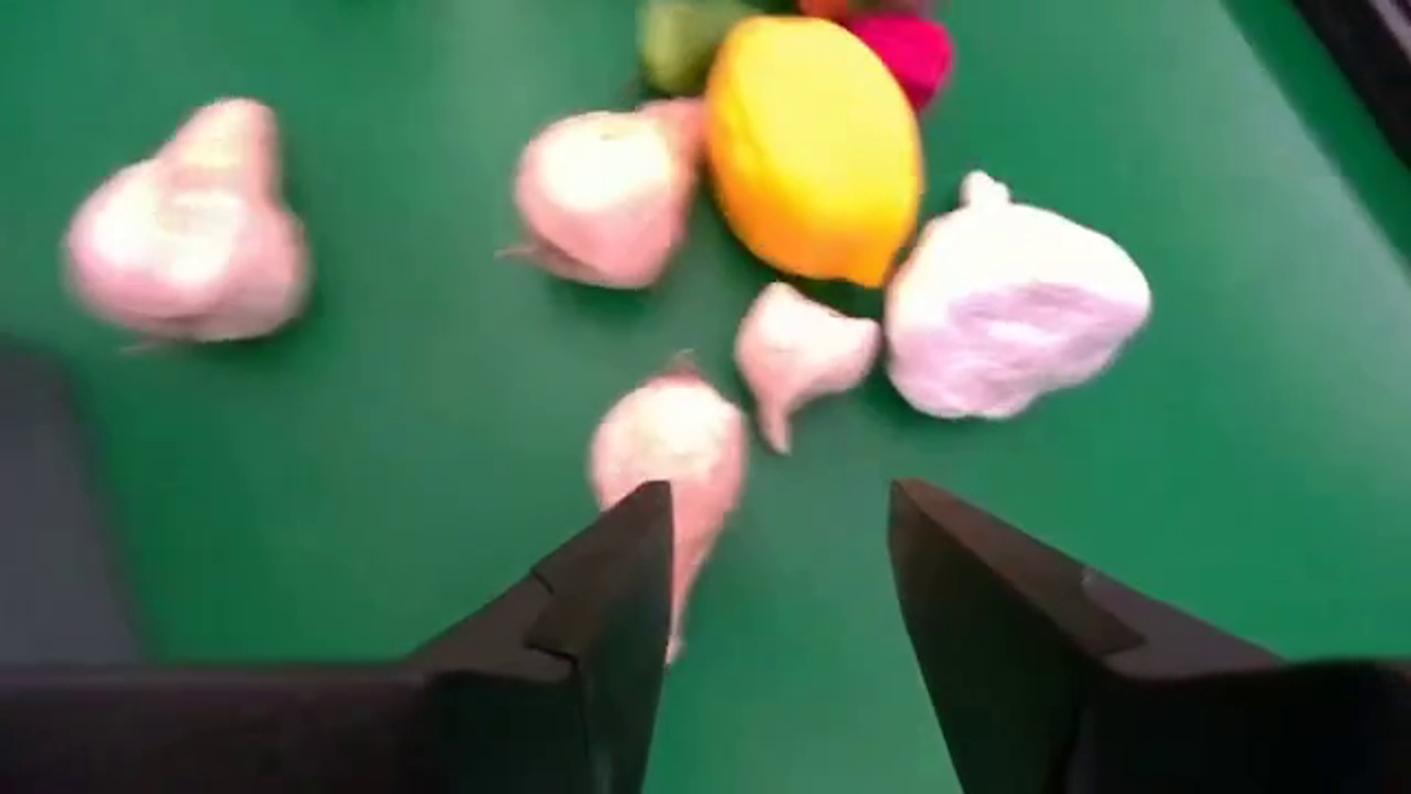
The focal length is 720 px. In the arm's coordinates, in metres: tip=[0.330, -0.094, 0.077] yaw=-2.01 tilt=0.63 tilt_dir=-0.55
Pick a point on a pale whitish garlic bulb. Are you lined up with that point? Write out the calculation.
Pale whitish garlic bulb: pixel (605, 179)
Where the gripper would land if it went straight down: (716, 550)
Error right in the image ≈ -0.030 m
Error up in the image ≈ 0.081 m
Image right, in the arm's axes = (cos(yaw), sin(yaw)) = (cos(-2.01), sin(-2.01)) = (-0.425, -0.905)
Image up, in the arm's axes = (-sin(yaw), cos(yaw)) = (0.905, -0.425)
Move = error right × image right + error up × image up = -0.030 × (-0.425, -0.905) + 0.081 × (0.905, -0.425) = (0.086, -0.007) m
Goal = tip + move = (0.330, -0.094) + (0.086, -0.007) = (0.416, -0.101) m
Distance to move = √(0.086² + (-0.007)²) = 0.086 m
Lined up (within 0.02 m)? 0.086 ≥ 0.02, so no
